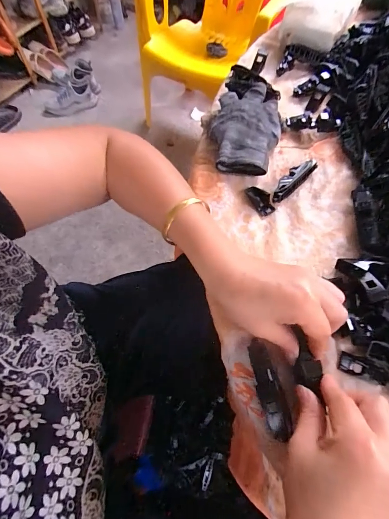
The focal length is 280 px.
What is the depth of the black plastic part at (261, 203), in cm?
34.0
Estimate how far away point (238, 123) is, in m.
0.36
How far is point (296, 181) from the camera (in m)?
0.34
